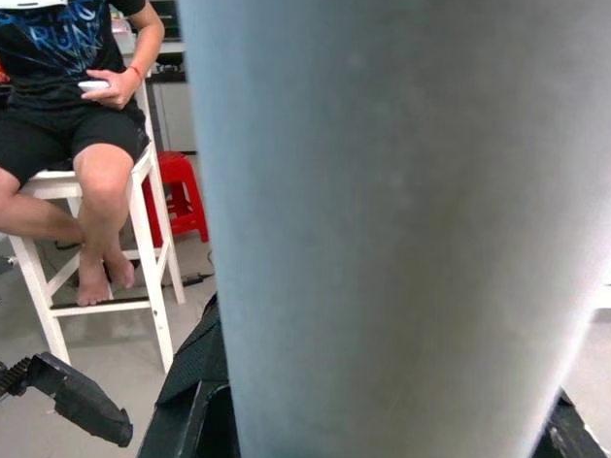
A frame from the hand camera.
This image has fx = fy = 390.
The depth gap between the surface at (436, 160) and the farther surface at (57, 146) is 94.4 centimetres.
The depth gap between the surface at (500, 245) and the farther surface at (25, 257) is 94.2 centimetres.
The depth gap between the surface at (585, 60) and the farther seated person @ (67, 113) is 94.2 centimetres.
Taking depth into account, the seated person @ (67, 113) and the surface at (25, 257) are 38.4 centimetres apart.
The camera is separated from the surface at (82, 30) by 93.7 centimetres.
